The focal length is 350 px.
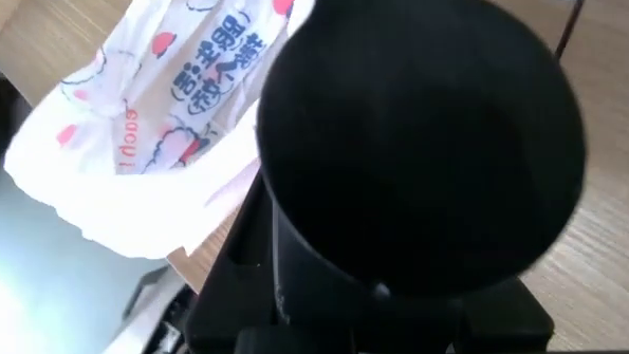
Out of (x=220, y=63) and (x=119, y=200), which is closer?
(x=119, y=200)

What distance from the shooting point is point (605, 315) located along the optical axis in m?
0.21

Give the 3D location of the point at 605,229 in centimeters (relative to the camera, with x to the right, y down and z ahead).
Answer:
(18.7, 3.4, 22.1)

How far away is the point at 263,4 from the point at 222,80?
3.33 inches

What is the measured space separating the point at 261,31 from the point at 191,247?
0.711 ft

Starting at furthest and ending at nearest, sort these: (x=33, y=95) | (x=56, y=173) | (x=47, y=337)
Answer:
(x=47, y=337), (x=33, y=95), (x=56, y=173)

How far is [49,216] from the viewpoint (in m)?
1.31

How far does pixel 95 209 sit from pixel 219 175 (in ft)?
0.34

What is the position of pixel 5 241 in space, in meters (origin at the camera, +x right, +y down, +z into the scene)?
(-1.229, 0.257, 1.354)

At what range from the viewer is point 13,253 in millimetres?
1329

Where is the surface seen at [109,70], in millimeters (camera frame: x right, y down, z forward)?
(-201, -105, 335)

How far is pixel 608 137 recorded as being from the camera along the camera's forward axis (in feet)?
0.76

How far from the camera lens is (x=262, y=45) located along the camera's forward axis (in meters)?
0.34

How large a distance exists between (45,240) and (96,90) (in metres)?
1.32

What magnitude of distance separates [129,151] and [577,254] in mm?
386

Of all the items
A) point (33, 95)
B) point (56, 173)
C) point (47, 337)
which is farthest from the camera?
point (47, 337)

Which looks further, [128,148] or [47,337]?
[47,337]

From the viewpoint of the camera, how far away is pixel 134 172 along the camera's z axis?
13.64 inches

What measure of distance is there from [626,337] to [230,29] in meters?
0.39

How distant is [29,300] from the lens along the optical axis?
127.3 cm

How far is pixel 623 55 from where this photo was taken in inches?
9.47

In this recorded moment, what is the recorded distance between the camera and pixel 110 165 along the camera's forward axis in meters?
0.33

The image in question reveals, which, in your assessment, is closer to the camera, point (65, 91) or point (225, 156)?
point (225, 156)
